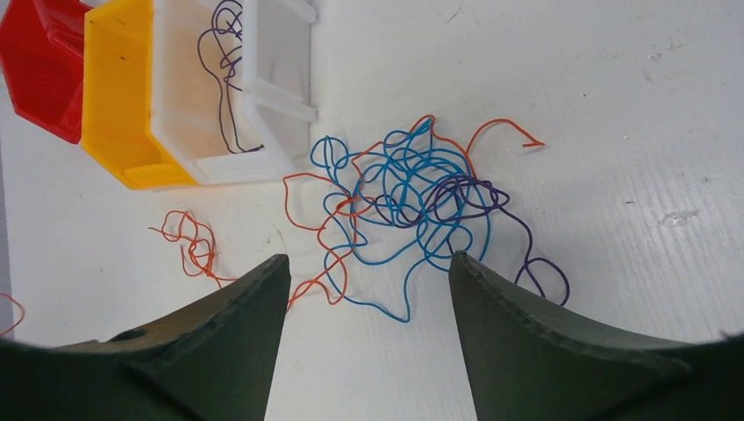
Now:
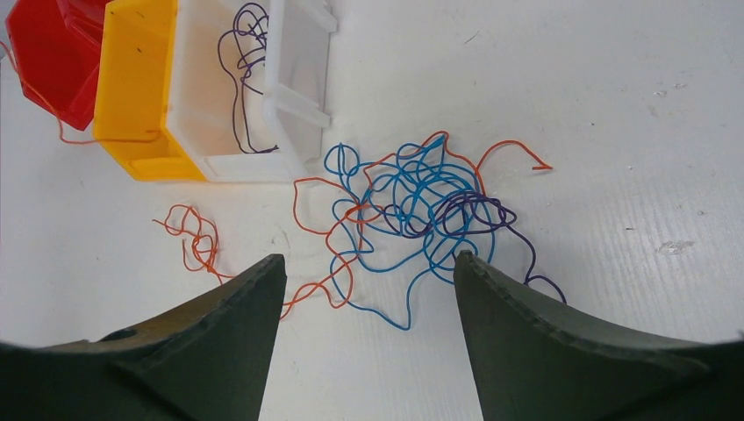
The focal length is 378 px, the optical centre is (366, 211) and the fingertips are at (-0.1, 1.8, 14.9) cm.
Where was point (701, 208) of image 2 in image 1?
[704, 174]
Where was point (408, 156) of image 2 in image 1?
[395, 144]
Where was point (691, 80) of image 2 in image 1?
[687, 39]
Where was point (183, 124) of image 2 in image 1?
[169, 129]
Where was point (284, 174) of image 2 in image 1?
[272, 171]
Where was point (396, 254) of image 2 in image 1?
[391, 245]
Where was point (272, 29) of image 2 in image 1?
[246, 22]
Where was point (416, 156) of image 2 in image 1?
[402, 143]
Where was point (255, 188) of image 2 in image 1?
[248, 188]
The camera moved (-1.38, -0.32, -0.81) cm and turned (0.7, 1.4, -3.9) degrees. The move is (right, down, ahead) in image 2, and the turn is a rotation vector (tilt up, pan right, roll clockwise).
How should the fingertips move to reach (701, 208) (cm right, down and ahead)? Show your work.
Match in image 1: (704, 174)
Lens distortion: too large to triangulate
Depth by eye ≈ 21.6 cm
Right of the camera ≈ 19.7 cm
Down from the camera ≈ -0.2 cm
From the fingertips = (right, down, depth) - fingertips = (19.7, -0.2, 21.6) - (-0.1, 1.8, 14.9) = (19.8, -2.0, 6.7) cm
Between the fingers? no
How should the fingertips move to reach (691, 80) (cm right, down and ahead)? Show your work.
Match in image 1: (687, 39)
Lens distortion: too large to triangulate
Depth by eye ≈ 22.3 cm
Right of the camera ≈ 19.7 cm
Down from the camera ≈ -7.9 cm
From the fingertips = (right, down, depth) - fingertips = (19.7, -7.9, 22.3) - (-0.1, 1.8, 14.9) = (19.8, -9.7, 7.4) cm
Between the fingers? no
